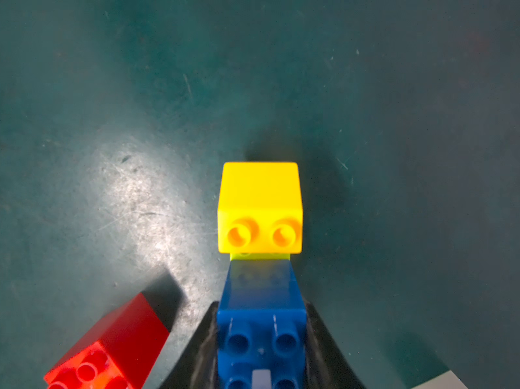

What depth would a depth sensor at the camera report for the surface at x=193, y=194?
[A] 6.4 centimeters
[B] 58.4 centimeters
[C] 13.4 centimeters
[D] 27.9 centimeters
[C]

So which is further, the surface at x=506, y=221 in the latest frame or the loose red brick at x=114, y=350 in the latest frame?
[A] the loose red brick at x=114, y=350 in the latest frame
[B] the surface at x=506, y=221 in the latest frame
[B]

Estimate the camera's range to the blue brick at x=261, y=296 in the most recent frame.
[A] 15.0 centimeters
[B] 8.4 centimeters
[B]

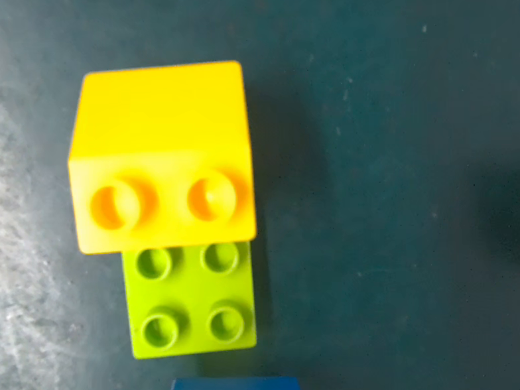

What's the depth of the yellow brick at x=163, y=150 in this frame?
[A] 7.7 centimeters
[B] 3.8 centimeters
[A]

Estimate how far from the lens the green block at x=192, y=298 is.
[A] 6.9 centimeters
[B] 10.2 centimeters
[B]

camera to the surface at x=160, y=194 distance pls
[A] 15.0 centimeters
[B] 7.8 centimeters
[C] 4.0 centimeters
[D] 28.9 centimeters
[B]

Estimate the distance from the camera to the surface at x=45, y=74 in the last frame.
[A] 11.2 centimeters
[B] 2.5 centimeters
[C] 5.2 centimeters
[A]

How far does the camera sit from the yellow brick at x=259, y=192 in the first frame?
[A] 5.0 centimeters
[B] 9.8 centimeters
[B]

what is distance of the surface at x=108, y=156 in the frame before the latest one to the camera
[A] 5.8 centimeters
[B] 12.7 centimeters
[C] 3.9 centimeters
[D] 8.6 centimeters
[B]

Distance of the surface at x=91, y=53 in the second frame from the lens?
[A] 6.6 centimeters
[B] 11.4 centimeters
[B]

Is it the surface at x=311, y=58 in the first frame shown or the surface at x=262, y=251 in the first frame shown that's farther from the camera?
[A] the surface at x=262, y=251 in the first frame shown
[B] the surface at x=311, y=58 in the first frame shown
[B]

